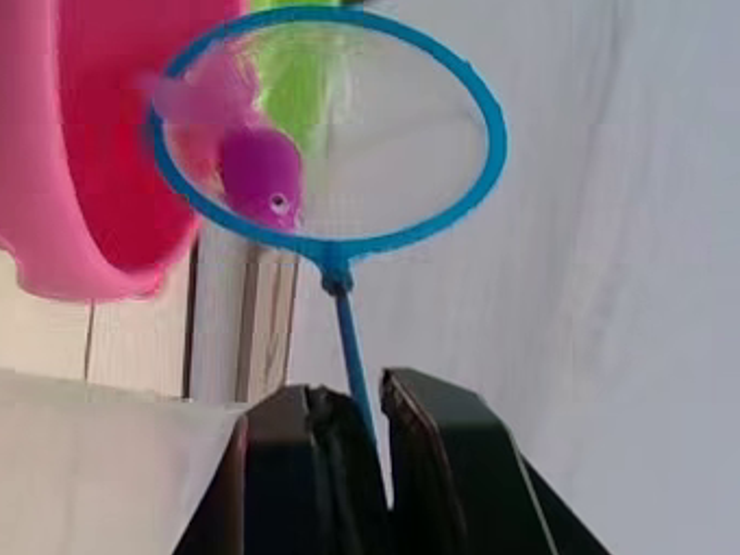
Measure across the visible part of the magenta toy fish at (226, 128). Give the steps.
Physical span ≈ 3.6 cm
Opposite edges: (191, 67), (284, 229)
Span in the image = √((284 - 191)² + (229 - 67)²) = 187 px
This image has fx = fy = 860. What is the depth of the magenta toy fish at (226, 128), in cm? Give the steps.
Distance from the camera = focal length · physical span / span in the image = 860 · 3.6 / 187 = 16.6 cm
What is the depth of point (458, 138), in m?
0.189
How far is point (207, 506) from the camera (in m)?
0.070
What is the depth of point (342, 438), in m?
0.080
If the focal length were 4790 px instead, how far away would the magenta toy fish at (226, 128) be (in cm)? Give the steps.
Distance from the camera = focal length · physical span / span in the image = 4790 · 3.6 / 187 = 92.2 cm
